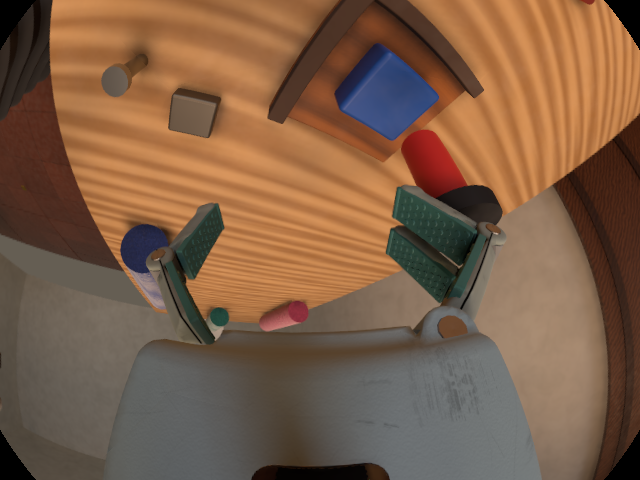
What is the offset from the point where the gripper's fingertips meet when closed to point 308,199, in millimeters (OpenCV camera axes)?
(-18, -60, 283)

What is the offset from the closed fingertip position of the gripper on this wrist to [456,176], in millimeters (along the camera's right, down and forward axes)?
(88, -24, -12)

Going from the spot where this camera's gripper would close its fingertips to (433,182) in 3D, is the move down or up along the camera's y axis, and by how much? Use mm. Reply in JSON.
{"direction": "up", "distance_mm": 20}

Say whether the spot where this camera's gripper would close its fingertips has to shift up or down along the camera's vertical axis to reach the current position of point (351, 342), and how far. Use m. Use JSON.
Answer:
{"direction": "down", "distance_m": 0.036}

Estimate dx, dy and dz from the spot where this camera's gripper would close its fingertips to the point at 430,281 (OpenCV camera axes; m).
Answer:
(0.059, 0.036, -0.027)

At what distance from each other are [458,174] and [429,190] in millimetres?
23

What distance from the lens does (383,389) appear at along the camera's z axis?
3.0cm

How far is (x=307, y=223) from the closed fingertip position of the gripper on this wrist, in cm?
35.9

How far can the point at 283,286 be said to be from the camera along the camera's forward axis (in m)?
0.90

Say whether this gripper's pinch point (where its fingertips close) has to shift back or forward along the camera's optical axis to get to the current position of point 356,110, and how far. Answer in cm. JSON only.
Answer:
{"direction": "forward", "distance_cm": 6.7}

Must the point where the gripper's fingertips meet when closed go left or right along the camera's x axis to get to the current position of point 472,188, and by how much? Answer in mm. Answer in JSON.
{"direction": "right", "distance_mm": 83}

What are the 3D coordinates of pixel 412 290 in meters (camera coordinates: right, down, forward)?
(1.113, 0.608, 2.498)

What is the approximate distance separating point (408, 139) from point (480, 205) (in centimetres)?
7.8

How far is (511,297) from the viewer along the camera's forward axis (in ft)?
4.83

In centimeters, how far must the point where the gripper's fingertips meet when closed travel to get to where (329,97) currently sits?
17.6

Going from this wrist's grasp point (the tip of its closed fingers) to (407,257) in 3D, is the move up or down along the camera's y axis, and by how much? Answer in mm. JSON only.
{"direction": "down", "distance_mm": 25}

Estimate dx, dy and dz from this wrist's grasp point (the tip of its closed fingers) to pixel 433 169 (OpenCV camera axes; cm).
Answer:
(7.5, -2.9, -0.5)

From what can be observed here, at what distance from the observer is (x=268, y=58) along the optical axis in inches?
7.09

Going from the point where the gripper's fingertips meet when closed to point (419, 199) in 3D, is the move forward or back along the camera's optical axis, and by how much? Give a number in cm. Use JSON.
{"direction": "back", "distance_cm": 3.3}
